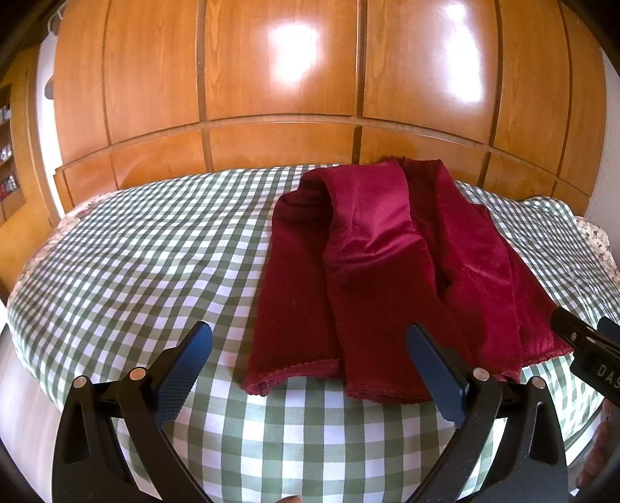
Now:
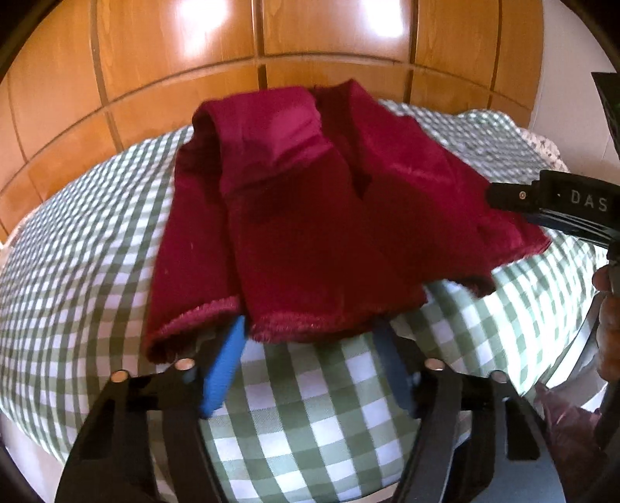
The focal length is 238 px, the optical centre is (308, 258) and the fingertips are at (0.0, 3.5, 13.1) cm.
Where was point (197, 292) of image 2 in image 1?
[300, 347]
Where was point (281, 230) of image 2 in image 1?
[376, 310]
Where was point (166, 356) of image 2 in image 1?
[262, 390]
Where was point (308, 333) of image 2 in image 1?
[386, 396]
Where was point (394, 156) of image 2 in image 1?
[468, 253]
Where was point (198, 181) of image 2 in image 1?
[296, 236]
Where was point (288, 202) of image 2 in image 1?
[382, 285]
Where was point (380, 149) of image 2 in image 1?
[457, 244]
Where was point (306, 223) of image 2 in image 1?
[396, 309]
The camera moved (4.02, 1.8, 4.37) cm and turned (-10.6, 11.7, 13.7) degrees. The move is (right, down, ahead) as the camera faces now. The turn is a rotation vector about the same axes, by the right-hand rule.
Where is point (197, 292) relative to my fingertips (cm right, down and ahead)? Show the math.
Same point in image 1: (300, 347)
Lens distortion: too large to triangulate
Depth ≈ 13.5 cm
Right of the camera ≈ -6.9 cm
Down from the camera ≈ 2.1 cm
Offset = (right, down, depth) - fingertips = (-6.9, 2.1, 13.5) - (0.0, 3.5, 13.1) = (-6.9, -1.4, 0.4) cm
Between the fingers? no
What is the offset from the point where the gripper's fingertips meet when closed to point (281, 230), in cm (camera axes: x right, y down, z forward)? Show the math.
Same point in image 1: (376, 310)
Lens distortion: too large to triangulate
Depth ≈ 16.4 cm
Right of the camera = (x - centre x) * depth / focal length = (281 - 308) * 16.4 / 238 = -1.9 cm
Down from the camera = (y - centre y) * depth / focal length = (230 - 258) * 16.4 / 238 = -1.9 cm
Offset = (right, down, depth) - fingertips = (-1.9, -1.9, 16.4) - (0.0, 3.5, 13.1) = (-1.9, -5.4, 3.3) cm
Between the fingers? no
